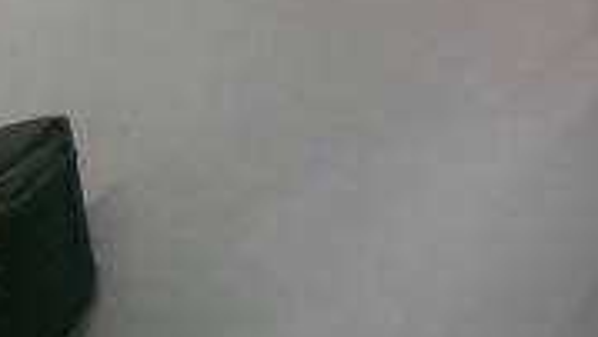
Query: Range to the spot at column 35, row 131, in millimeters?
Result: Approx. 82 mm
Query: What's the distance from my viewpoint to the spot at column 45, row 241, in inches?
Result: Approx. 3.1 in
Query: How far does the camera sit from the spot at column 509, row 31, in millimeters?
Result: Approx. 107 mm
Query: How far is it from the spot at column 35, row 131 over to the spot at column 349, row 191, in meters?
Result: Approx. 0.040 m
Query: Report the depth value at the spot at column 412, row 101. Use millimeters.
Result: Approx. 104 mm
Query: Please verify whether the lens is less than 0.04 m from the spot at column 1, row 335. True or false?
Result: False
